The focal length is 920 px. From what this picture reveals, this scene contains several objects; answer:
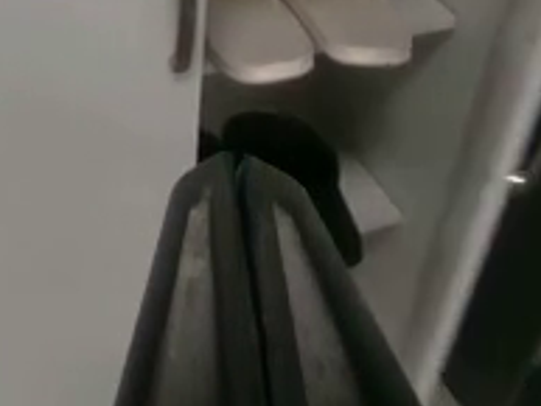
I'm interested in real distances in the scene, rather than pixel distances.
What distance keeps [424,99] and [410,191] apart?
0.083 meters

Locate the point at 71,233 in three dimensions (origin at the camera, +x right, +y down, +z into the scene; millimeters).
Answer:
(-120, 19, 545)

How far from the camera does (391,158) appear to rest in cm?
80.1

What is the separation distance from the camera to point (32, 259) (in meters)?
0.545

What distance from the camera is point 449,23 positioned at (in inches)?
26.57

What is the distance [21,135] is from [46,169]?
0.095ft

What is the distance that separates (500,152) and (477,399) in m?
0.450

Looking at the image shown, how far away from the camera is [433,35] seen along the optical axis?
706 mm

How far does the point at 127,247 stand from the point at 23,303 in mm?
75

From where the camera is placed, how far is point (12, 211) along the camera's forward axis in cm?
51.4

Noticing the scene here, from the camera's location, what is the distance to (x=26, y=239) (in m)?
0.533

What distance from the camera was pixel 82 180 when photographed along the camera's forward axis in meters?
0.522

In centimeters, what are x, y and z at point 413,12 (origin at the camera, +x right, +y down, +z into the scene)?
(10.0, -13.6, 68.0)

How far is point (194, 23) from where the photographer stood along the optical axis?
0.476m

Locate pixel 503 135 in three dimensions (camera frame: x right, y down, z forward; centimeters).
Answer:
(15.7, -4.5, 65.3)

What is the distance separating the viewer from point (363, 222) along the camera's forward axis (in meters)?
0.806

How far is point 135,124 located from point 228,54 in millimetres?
98
